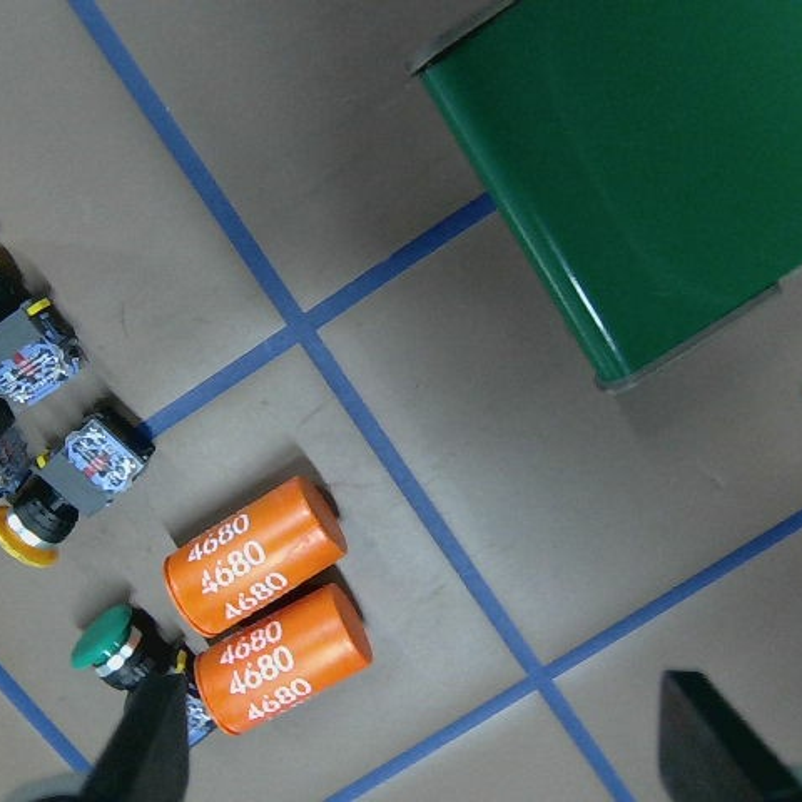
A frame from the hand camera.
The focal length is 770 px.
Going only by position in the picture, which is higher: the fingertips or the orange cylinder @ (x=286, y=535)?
the orange cylinder @ (x=286, y=535)

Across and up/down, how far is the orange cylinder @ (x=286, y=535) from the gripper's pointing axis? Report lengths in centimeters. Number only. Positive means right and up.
-5.0, -2.5

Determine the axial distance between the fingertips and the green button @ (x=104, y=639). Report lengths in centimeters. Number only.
21.5

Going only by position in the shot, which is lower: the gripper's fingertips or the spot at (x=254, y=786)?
the spot at (x=254, y=786)

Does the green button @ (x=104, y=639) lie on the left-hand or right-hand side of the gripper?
left

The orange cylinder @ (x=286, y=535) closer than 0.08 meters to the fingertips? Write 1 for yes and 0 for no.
0

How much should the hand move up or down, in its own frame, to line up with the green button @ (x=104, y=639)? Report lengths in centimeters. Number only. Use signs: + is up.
-8.2

